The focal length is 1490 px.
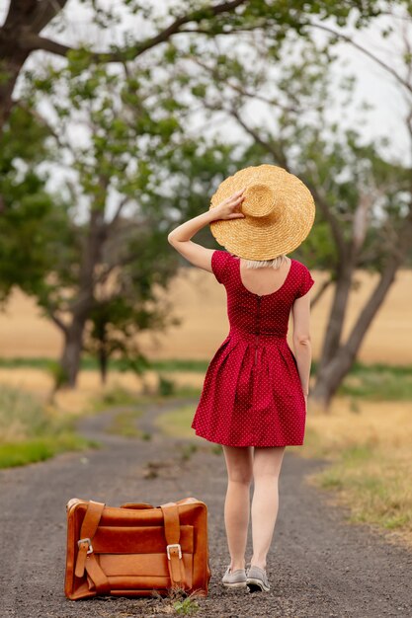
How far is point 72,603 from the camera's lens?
7759 millimetres

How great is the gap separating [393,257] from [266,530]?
87.9 feet

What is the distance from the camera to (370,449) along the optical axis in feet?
66.8

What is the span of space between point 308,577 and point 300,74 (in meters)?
29.1

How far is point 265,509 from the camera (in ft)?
26.6

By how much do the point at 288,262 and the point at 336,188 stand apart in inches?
1548

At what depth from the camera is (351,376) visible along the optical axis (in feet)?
231

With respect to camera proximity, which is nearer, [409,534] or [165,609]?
[165,609]

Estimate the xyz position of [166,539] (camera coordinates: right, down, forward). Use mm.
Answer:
(-211, 1232, 7967)

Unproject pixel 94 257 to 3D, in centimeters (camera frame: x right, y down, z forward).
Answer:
(-408, -189, 5448)

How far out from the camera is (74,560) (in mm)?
7832

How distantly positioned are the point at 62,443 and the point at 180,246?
15114mm

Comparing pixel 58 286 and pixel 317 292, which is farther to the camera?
pixel 58 286

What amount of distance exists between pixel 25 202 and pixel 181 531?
1310 inches

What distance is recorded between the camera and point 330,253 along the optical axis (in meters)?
38.0

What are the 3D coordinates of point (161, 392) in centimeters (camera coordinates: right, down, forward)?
(-192, 360, 6441)

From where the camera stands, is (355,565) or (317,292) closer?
(355,565)

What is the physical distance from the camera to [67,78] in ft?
75.0

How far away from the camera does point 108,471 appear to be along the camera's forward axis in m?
17.6

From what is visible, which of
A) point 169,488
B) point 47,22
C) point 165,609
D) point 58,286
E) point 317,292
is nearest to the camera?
point 165,609

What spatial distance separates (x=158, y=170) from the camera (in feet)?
116

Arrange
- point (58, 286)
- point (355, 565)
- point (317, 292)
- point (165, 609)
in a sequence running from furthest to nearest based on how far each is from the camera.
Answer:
1. point (58, 286)
2. point (317, 292)
3. point (355, 565)
4. point (165, 609)

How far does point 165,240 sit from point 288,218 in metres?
47.2
